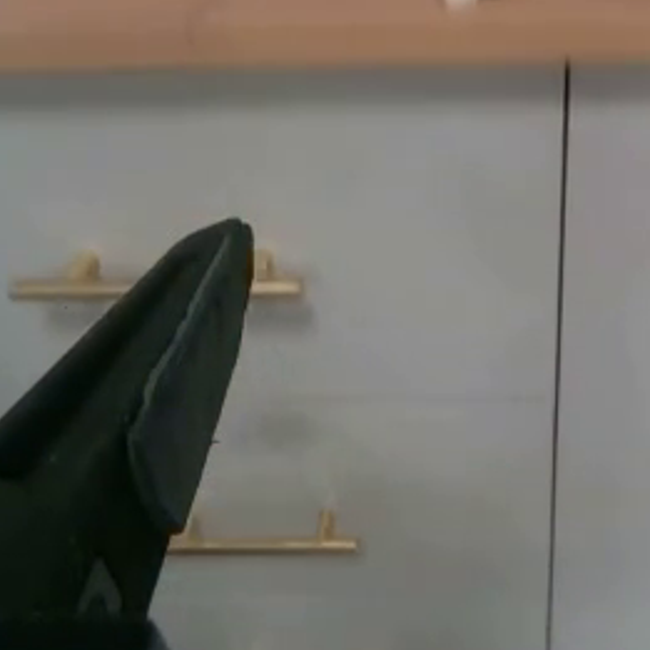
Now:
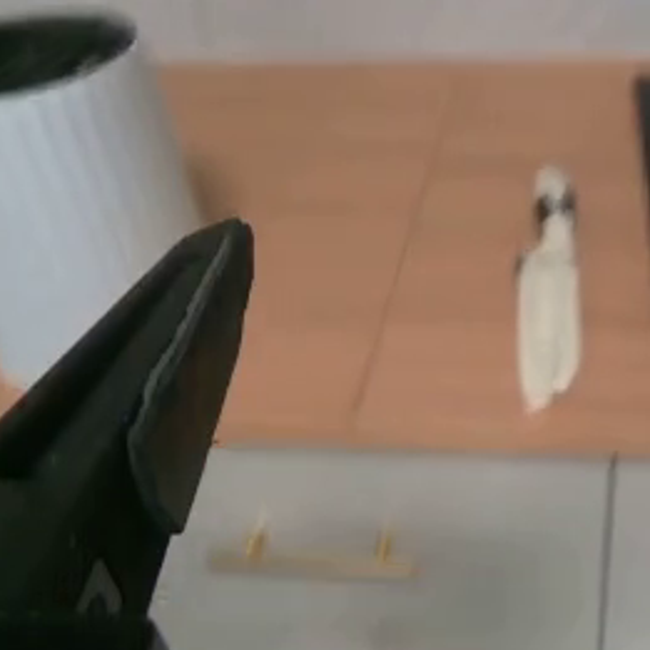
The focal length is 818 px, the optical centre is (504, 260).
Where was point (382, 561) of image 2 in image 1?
[263, 283]
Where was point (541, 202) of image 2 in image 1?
out of view
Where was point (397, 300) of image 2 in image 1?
out of view
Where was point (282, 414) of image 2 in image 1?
[97, 22]
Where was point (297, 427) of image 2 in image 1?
[117, 31]
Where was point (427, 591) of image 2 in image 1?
[331, 343]
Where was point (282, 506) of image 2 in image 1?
[116, 196]
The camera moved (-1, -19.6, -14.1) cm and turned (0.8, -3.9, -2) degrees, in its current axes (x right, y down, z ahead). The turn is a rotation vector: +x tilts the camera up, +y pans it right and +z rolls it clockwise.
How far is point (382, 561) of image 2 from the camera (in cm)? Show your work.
Match in image 1: (263, 283)
Lens distortion: small
Without the rotation = (263, 283) rotated by (-0.8, 3.9, 2) degrees = (321, 287)
Disparity in y = 287 - 561 = -274 px
Pixels from centre = 287 - 260 = 27 px
Depth = (focal length * move down - pixels from centre * move ahead) / disparity = (818 * (-19.6) - 27 * (-14.1)) / (-274) = (-16032.8 - (-380.7)) / (-274) = -15652.1 / (-274) = 57.1 cm
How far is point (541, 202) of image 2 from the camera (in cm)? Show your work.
Match in image 1: out of view, so can't triangulate
Depth by eye ≈ 65.1 cm
